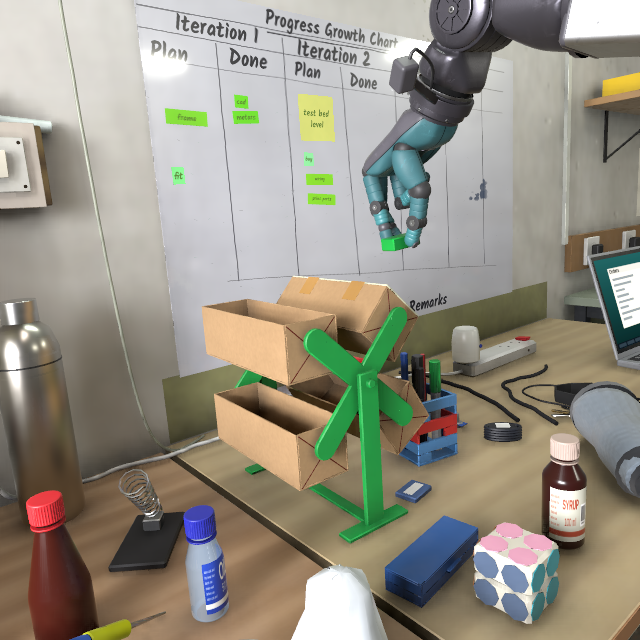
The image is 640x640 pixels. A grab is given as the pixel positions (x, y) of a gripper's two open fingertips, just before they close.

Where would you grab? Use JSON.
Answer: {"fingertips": [[466, 569], [568, 578]]}

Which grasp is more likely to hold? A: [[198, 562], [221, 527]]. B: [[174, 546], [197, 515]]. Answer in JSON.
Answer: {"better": "A", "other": "slips"}

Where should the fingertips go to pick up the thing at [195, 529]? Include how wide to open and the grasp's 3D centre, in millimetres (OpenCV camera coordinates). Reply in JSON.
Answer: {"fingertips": [[174, 549], [229, 537]], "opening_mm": 48, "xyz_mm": [-105, 200, 485]}

